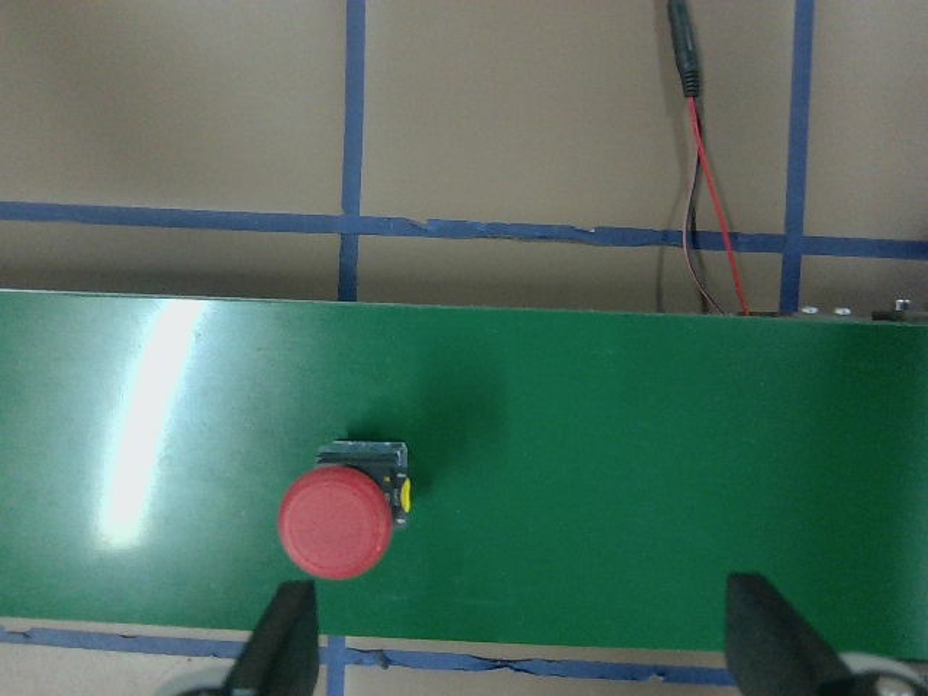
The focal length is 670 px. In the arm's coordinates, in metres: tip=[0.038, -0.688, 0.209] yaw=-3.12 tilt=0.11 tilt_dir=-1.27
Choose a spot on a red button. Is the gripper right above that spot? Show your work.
Red button: pixel (337, 521)
Going straight down, the gripper lands at: (505, 484)
Offset right in the image ~ -0.061 m
Offset up in the image ~ -0.002 m
Image right, in the arm's axes = (cos(yaw), sin(yaw)) = (cos(-3.12), sin(-3.12)) = (-1.000, -0.022)
Image up, in the arm's axes = (-sin(yaw), cos(yaw)) = (0.022, -1.000)
Move = offset right * image right + offset up * image up = -0.061 * (-1.000, -0.022) + (-0.002) * (0.022, -1.000) = (0.061, 0.003) m
New position = tip + move = (0.038, -0.688) + (0.061, 0.003) = (0.099, -0.685) m
Length of the move = sqrt(0.061**2 + 0.003**2) = 0.061 m
Lined up (within 0.02 m)? 0.061 >= 0.02, so no
